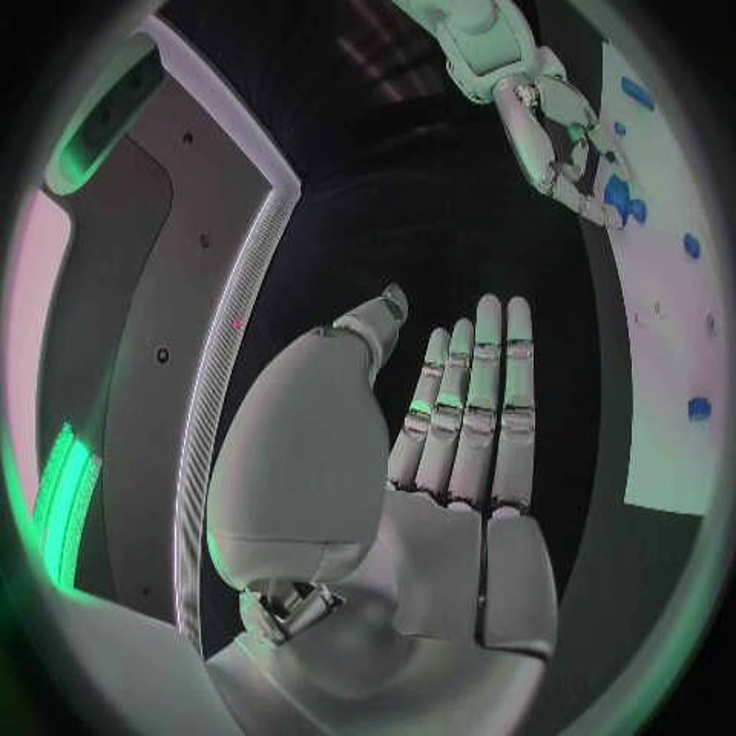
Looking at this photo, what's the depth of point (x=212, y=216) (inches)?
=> It's roughly 40.8in from the lens.
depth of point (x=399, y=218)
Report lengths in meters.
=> Looks like 0.896m.
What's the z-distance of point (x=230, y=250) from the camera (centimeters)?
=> I'd say 119.7cm.
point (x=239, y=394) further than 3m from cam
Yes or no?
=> No.
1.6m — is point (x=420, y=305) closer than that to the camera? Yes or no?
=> Yes.
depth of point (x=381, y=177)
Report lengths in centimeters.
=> About 105.8cm.
